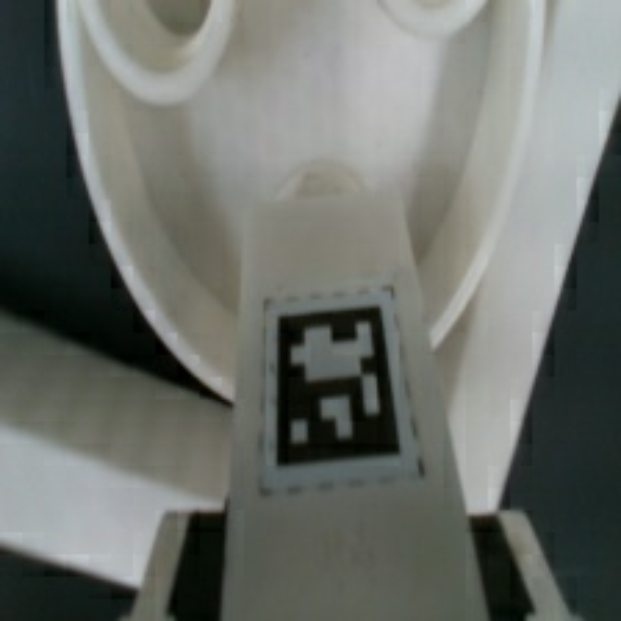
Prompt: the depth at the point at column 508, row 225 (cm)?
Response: 10.8 cm

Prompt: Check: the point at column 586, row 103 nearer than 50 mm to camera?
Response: no

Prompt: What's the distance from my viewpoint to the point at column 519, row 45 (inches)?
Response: 3.8 in

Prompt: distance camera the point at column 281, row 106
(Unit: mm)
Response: 121 mm

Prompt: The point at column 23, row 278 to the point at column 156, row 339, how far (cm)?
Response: 4.0 cm

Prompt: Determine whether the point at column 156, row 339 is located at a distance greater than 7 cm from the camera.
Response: yes

